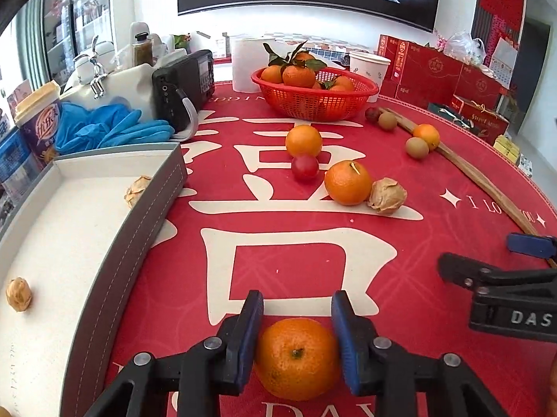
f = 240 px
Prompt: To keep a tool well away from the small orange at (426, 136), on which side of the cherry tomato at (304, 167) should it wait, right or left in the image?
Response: left

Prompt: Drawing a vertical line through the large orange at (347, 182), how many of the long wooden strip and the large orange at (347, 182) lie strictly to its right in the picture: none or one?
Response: one

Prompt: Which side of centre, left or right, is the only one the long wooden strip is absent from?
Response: left

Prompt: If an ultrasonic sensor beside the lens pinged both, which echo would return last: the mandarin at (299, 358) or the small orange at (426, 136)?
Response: the small orange

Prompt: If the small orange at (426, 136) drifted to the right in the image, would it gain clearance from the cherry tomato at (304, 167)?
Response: yes

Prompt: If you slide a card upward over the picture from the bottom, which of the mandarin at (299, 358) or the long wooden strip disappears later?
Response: the long wooden strip

